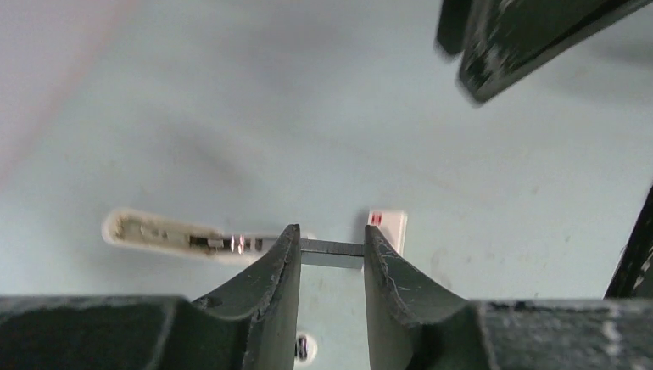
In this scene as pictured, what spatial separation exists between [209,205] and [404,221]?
0.214 metres

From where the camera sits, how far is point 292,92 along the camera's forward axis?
41.4 centimetres

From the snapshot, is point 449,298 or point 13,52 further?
point 13,52

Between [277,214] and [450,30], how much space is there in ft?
0.811

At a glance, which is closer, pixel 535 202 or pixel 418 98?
pixel 535 202

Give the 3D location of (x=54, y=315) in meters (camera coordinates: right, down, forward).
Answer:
(-0.025, 0.012, 0.034)

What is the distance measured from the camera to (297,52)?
17.05 inches

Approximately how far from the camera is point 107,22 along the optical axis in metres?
0.580

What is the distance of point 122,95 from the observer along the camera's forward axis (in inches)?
20.39

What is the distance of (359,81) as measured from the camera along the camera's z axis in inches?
15.29

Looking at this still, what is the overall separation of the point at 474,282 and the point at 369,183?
12.6cm

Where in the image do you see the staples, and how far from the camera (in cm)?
(332, 254), 14.7 cm

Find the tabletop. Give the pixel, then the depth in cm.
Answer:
(233,111), 43.5 cm

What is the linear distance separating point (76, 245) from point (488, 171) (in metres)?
0.471

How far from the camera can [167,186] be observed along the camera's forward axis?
43.1 centimetres

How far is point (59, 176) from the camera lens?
1.655ft

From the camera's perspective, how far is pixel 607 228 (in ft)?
0.873

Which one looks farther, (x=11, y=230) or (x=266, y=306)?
(x=11, y=230)

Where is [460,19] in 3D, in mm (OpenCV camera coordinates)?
(62, -77, 167)
